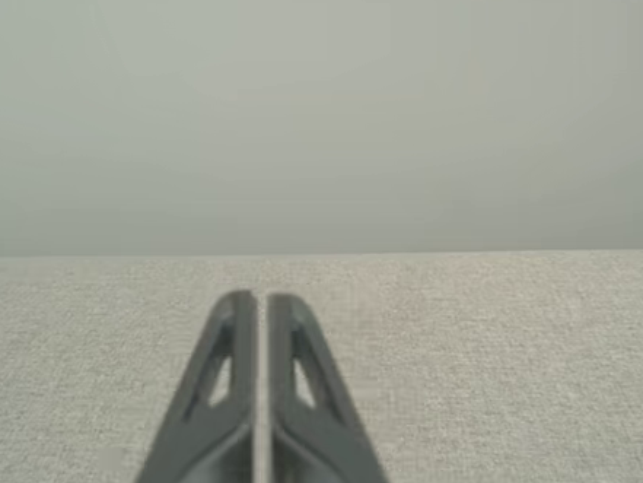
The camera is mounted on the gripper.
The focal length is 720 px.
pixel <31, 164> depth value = 67.7 cm
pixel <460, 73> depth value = 59.9 cm
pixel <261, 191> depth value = 66.7 cm
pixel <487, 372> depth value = 35.1 cm
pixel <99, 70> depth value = 62.5 cm
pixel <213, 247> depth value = 69.9 cm
